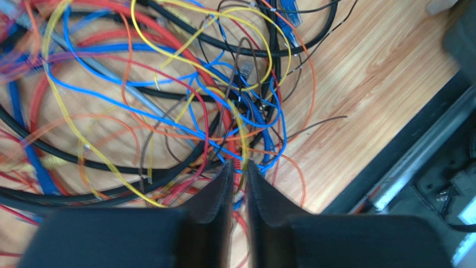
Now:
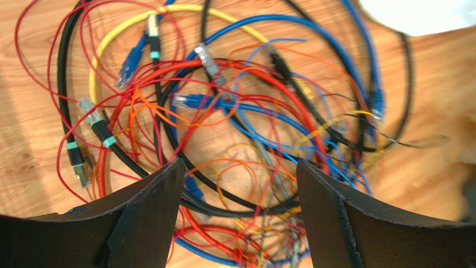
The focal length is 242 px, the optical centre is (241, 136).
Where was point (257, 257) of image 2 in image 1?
hidden
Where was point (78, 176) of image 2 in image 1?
out of view
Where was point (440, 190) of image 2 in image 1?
[413, 58]
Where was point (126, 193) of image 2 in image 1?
on the gripper
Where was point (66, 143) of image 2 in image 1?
out of view
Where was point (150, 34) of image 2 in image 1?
out of view
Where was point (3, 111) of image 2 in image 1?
out of view
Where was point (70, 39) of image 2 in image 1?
out of view
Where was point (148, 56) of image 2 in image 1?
out of view
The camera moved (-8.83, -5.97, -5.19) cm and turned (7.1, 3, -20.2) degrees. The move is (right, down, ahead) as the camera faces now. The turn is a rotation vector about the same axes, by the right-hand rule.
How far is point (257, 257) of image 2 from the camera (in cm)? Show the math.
Match in image 1: hidden, so can't triangulate
Depth: about 26.8 cm
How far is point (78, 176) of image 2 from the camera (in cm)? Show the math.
Match in image 1: out of view, so can't triangulate
Depth: about 22.5 cm
